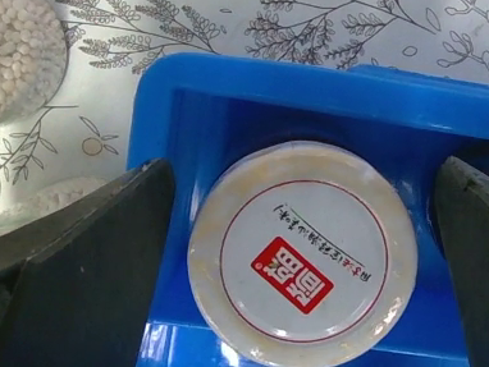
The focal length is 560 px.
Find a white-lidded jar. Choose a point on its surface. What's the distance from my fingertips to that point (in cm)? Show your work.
Where the fingertips would meet: pixel (301, 170), depth ≈ 14.9 cm
White-lidded jar: pixel (301, 256), depth ≈ 14.4 cm
Forward = object depth - fingertip depth = 14.4 - 14.9 = -0.5 cm
Right of the fingertips ≈ 0.0 cm
Down from the fingertips ≈ 2.2 cm
Total distance = sqrt(forward^2 + right^2 + down^2) = sqrt((-0.5)^2 + 0.0^2 + 2.2^2) = 2.3 cm
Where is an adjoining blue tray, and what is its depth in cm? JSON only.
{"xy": [384, 108], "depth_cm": 15.9}
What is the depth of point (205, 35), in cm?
23.9
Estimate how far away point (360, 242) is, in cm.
14.5
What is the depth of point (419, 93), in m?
0.160
